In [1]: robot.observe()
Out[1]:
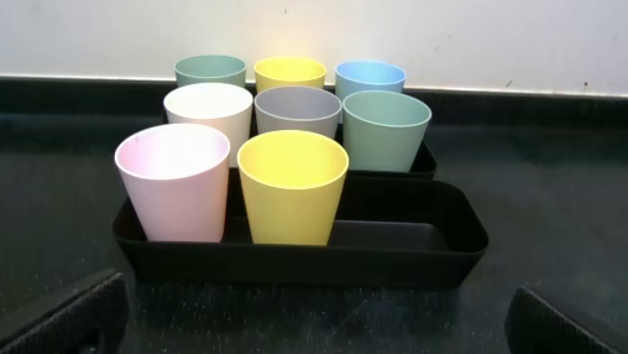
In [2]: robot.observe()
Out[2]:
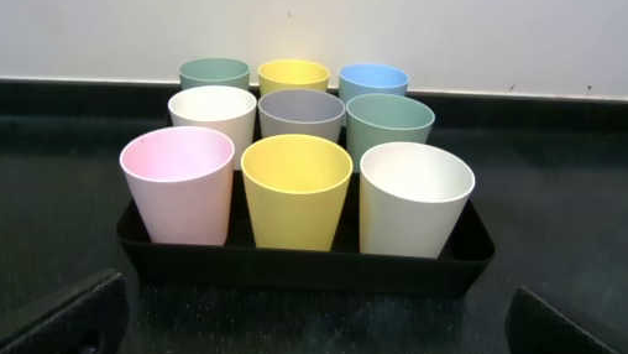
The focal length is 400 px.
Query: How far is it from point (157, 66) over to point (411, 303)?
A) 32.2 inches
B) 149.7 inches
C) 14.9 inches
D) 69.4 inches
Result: C
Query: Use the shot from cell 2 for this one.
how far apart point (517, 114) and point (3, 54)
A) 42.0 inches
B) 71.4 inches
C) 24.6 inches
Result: C
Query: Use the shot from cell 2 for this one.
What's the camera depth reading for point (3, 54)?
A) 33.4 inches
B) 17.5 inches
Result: B
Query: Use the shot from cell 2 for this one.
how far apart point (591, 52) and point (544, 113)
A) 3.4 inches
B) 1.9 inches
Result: A
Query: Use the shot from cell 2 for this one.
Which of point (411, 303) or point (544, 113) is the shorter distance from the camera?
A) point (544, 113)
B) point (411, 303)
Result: B
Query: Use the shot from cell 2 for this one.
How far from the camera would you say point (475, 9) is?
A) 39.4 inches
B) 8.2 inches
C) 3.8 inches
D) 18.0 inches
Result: D
